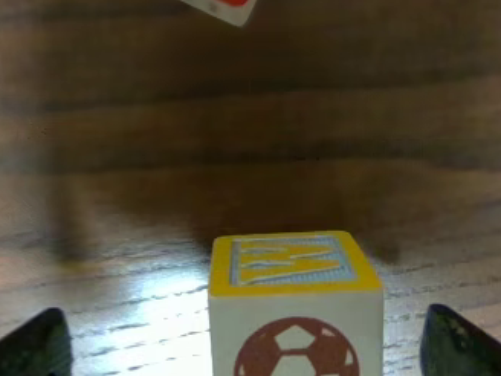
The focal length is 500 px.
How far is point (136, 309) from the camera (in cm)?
11.5
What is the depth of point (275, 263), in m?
0.094
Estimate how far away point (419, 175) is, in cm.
10.8
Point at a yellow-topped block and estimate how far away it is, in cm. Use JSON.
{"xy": [295, 340], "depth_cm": 8.3}
